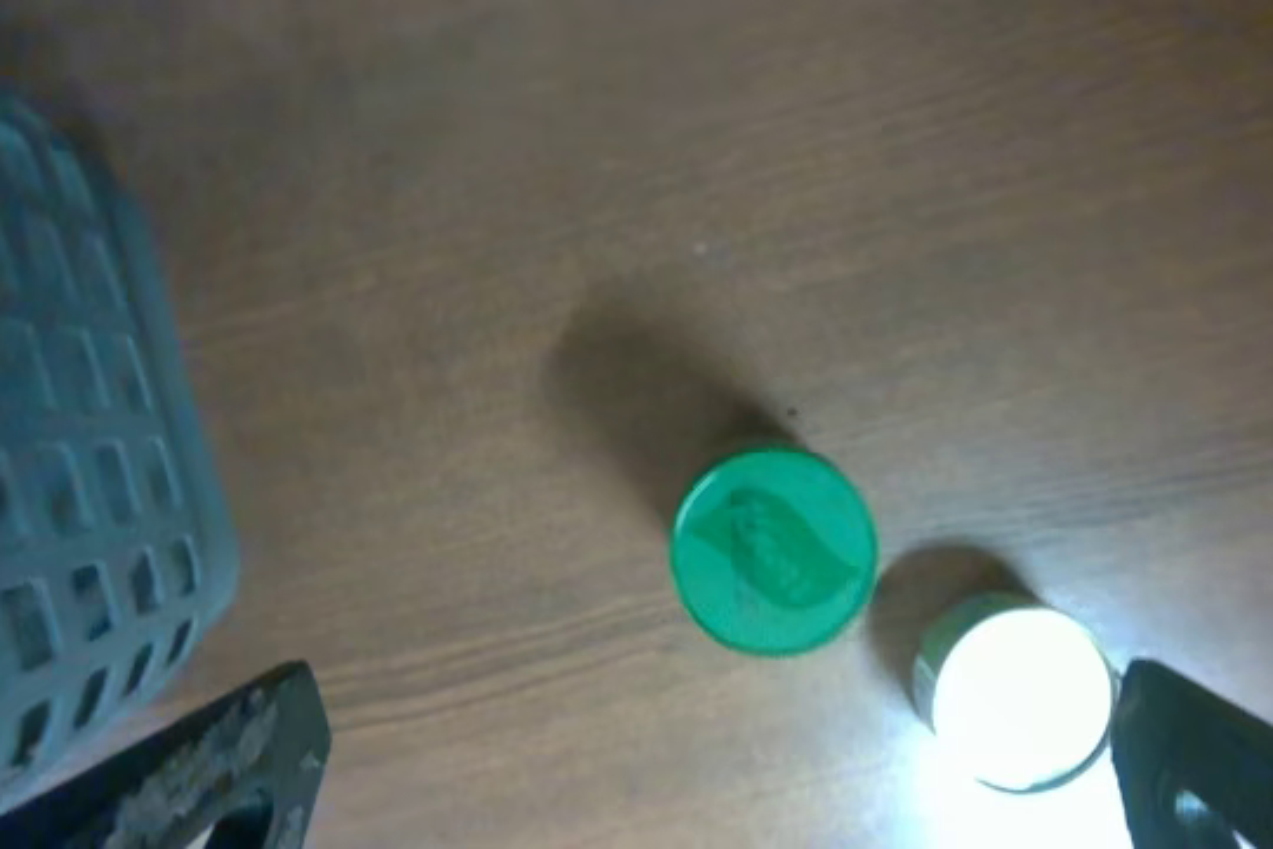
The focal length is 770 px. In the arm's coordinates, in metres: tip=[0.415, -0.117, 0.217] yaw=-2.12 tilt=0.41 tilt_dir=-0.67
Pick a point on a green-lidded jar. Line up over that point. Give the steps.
Green-lidded jar: pixel (774, 534)
Going straight down, the gripper lands at: (702, 523)
Gap right in the image ≈ 0.022 m
Gap up in the image ≈ -0.003 m
Image right, in the arm's axes = (cos(yaw), sin(yaw)) = (cos(-2.12), sin(-2.12)) = (-0.522, -0.853)
Image up, in the arm's axes = (-sin(yaw), cos(yaw)) = (0.853, -0.522)
Move = gap right × image right + gap up × image up = 0.022 × (-0.522, -0.853) + (-0.003) × (0.853, -0.522) = (-0.014, -0.017) m
New position = tip + move = (0.415, -0.117) + (-0.014, -0.017) = (0.401, -0.134) m
Distance to move = √((-0.014)² + (-0.017)²) = 0.022 m
Already lined up (within 0.02 m)? 0.022 ≥ 0.02, so no
